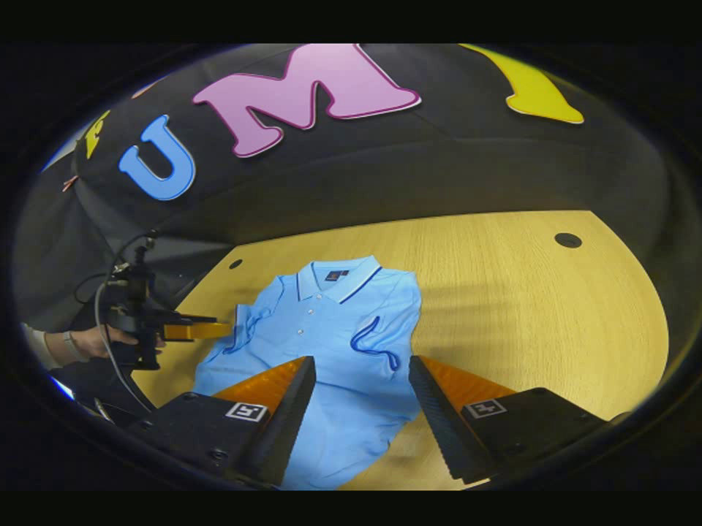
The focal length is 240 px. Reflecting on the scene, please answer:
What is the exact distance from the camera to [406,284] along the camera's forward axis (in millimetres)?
379

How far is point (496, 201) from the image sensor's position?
0.44 m

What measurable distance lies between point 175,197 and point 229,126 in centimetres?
33.2

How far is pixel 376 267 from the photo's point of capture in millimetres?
434

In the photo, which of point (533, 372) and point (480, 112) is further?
point (480, 112)

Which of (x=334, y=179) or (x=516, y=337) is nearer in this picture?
(x=516, y=337)

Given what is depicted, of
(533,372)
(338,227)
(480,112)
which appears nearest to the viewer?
(533,372)

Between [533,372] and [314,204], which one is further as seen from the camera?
[314,204]

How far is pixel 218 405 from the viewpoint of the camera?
0.07 meters

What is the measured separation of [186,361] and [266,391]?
0.54m

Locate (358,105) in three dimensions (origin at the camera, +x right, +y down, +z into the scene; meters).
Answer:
(0.010, -0.303, 0.311)

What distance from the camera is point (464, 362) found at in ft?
0.83

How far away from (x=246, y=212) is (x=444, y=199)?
0.53 metres

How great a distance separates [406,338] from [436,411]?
9.10 inches

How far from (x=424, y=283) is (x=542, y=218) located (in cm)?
35.0

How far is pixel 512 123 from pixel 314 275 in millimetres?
528

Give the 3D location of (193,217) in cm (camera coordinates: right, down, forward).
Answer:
(-49.3, -16.5, 59.8)

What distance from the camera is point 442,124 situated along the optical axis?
0.32 m

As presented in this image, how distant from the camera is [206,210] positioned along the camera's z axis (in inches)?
23.19

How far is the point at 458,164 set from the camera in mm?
389

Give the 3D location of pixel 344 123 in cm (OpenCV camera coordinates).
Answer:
(-1.3, -28.4, 34.7)

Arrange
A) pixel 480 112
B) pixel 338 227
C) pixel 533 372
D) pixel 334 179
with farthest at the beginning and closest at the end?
pixel 338 227 → pixel 334 179 → pixel 480 112 → pixel 533 372

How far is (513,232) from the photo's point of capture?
39.5 cm
